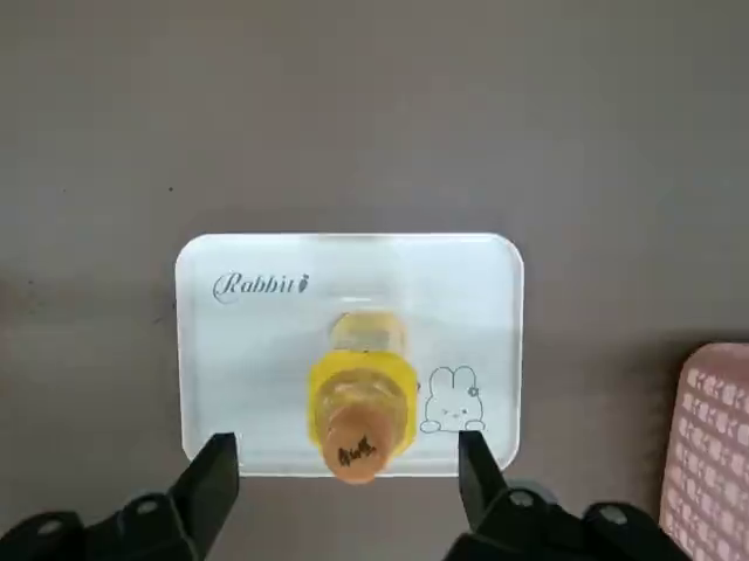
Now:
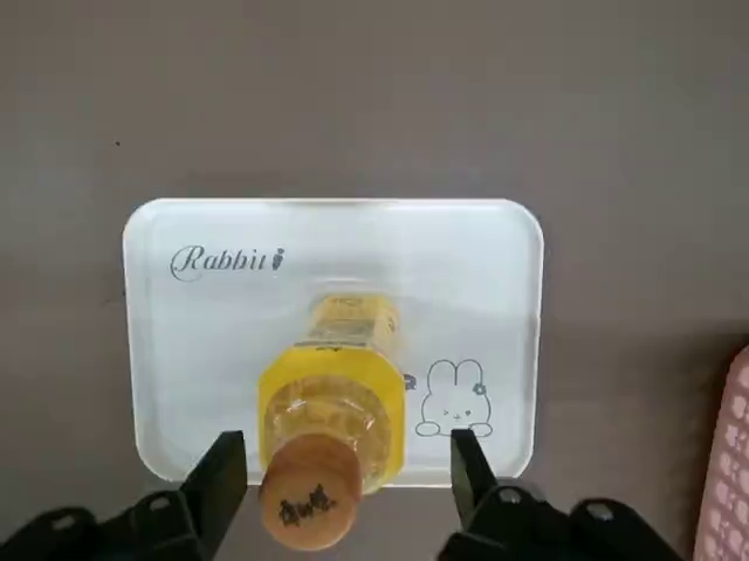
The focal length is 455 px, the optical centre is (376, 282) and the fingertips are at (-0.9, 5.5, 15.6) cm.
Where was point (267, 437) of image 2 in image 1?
[319, 412]
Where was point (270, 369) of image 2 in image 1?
[316, 367]
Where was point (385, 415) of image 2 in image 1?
[405, 399]
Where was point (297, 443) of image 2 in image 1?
[347, 410]
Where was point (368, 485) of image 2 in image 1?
[393, 445]
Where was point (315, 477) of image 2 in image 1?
[362, 431]
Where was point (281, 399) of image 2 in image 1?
[328, 386]
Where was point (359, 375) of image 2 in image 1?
[385, 370]
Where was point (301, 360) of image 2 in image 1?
[340, 359]
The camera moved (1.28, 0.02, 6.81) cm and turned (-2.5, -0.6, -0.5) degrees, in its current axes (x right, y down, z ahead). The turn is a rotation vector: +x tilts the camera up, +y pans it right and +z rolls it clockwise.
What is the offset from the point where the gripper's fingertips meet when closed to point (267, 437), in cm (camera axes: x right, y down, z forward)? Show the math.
In image 1: (319, 412)
Lens distortion: small
With the camera's turn undone = (319, 412) rotated by (2.5, 0.6, 0.5) degrees = (323, 390)
Shift in x = 323 − 267 = 56 px
Pixels from centre = 323 − 376 = -53 px
Depth = (focal length × move right − pixels from centre × move ahead) ÷ shift = (455 × 1.28 − (-53) × 6.81) ÷ 56 = (582.4 − (-360.93)) ÷ 56 = 943.33 ÷ 56 = 16.8 cm
Right of the camera = (x − centre x) × depth ÷ focal length = (267 − 376) × 16.8 ÷ 455 = -4.0 cm
Down from the camera = (y − centre y) × depth ÷ focal length = (437 − 282) × 16.8 ÷ 455 = 5.7 cm
From the fingertips = (right, down, depth) − fingertips = (-4.0, 5.7, 16.8) − (-0.9, 5.5, 15.6) = (-3.1, 0.2, 1.2) cm
Would the fingertips close on that exact spot? maybe
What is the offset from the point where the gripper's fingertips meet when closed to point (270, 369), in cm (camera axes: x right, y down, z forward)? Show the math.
In image 1: (316, 367)
Lens distortion: small
With the camera's turn undone = (316, 367) rotated by (2.5, 0.6, 0.5) degrees = (321, 346)
Shift in x = 321 − 270 = 51 px
Pixels from centre = 321 − 376 = -55 px
Depth = (focal length × move right − pixels from centre × move ahead) ÷ shift = (455 × 1.28 − (-55) × 6.81) ÷ 51 = (582.4 − (-374.55)) ÷ 51 = 956.95 ÷ 51 = 18.8 cm
Right of the camera = (x − centre x) × depth ÷ focal length = (270 − 376) × 18.8 ÷ 455 = -4.4 cm
Down from the camera = (y − centre y) × depth ÷ focal length = (369 − 282) × 18.8 ÷ 455 = 3.6 cm
From the fingertips = (right, down, depth) − fingertips = (-4.4, 3.6, 18.8) − (-0.9, 5.5, 15.6) = (-3.5, -1.9, 3.2) cm
Would the fingertips close on that exact spot? no
